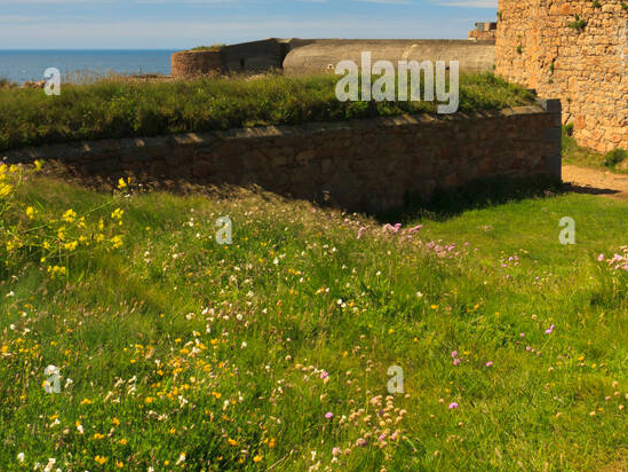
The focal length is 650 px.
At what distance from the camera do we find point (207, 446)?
11.1ft

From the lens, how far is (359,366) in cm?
442

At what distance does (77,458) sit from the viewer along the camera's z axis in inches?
126

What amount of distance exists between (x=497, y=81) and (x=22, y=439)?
12.6 meters

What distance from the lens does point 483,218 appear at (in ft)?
34.8

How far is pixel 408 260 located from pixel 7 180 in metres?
3.82

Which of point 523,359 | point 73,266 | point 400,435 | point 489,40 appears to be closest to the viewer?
point 400,435

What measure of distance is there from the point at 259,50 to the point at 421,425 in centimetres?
2468

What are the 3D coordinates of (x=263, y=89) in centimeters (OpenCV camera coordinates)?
(-79, -244, 1069)

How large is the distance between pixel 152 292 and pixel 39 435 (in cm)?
193

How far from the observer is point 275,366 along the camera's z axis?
4.26m

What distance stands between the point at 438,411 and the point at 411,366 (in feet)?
2.15

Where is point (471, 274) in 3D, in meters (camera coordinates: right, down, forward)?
(1.53, 0.34, 6.22)

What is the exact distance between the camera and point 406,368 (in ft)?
14.8

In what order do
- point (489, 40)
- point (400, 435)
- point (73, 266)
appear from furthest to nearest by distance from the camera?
point (489, 40), point (73, 266), point (400, 435)

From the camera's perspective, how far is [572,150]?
16843mm

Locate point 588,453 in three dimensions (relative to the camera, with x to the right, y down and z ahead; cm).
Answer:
(140, 107, 334)

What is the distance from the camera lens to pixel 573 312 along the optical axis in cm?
500

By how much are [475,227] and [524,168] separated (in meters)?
3.77

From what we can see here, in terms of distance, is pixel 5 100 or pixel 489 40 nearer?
pixel 5 100

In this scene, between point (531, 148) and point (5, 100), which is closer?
point (5, 100)

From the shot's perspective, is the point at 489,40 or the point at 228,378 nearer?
the point at 228,378

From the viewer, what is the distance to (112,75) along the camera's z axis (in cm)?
1132
